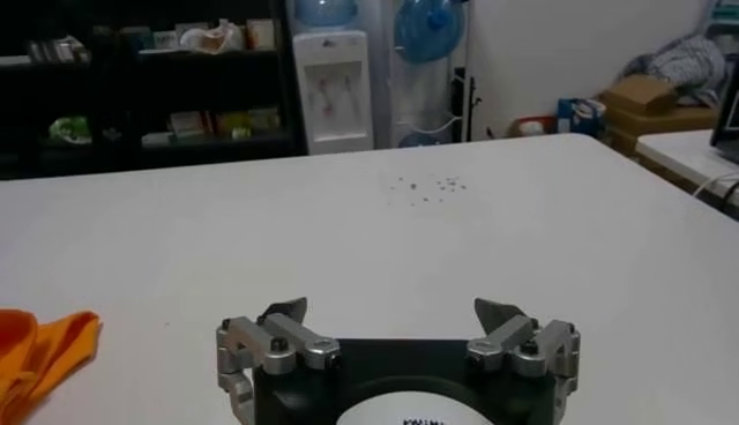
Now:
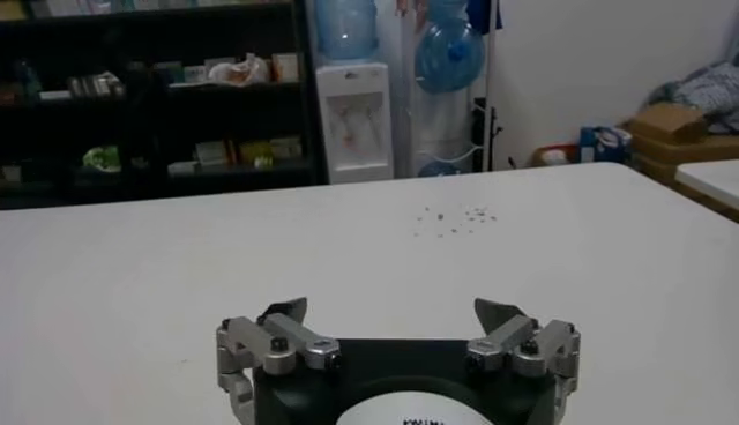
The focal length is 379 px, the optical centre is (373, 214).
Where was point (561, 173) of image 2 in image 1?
[532, 145]
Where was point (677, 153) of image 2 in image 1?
[646, 124]
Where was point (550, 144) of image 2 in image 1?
[528, 116]
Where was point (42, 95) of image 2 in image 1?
[1, 60]
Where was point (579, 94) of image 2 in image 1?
[557, 65]
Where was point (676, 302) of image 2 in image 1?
[624, 263]
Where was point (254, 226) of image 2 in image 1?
[233, 198]
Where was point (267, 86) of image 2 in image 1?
[242, 53]
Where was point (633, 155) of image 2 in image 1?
[606, 127]
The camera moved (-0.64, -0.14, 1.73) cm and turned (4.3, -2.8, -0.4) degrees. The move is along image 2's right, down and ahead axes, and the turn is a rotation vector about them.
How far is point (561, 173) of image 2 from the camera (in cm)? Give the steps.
Same point in image 1: (532, 145)
Lens distortion: small
With the camera's turn undone = (532, 145) rotated by (-4.3, 2.8, 0.4) degrees = (553, 174)
Parallax in x = 553 - 561 = -8 px, too small to triangulate
Estimated depth ≈ 61.8 cm
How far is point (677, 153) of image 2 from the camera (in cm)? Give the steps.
Same point in image 1: (646, 124)
Lens distortion: small
With the camera's turn undone = (646, 124) rotated by (-4.3, 2.8, 0.4) degrees = (671, 153)
Parallax in x = 671 - 677 = -6 px, too small to triangulate
Estimated depth ≈ 166.1 cm
